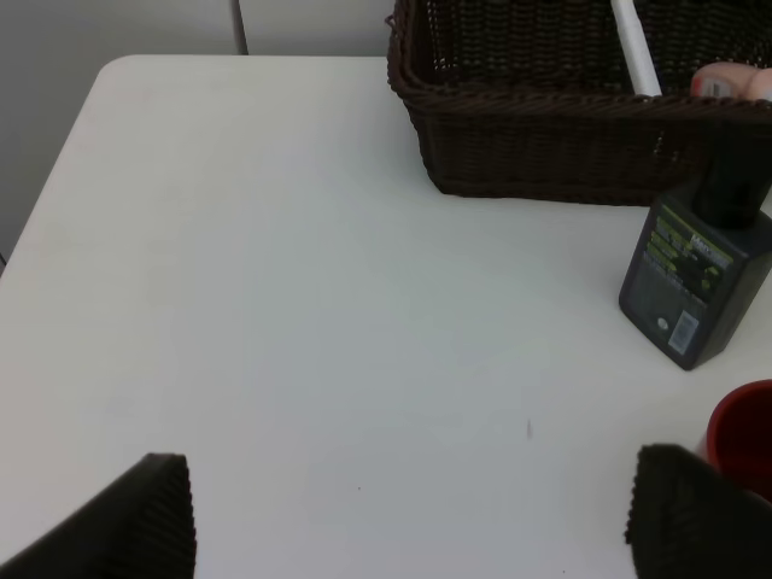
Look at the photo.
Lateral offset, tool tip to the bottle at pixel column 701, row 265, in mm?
Right by 166 mm.
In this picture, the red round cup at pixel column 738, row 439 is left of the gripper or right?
Right.
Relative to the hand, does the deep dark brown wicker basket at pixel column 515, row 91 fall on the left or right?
Right.
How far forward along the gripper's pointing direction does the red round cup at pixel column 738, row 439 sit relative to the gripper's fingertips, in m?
0.213 m.
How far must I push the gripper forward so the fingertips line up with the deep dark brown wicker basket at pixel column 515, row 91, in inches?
14.9 in.
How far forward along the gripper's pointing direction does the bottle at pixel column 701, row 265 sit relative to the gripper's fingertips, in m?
0.271 m.
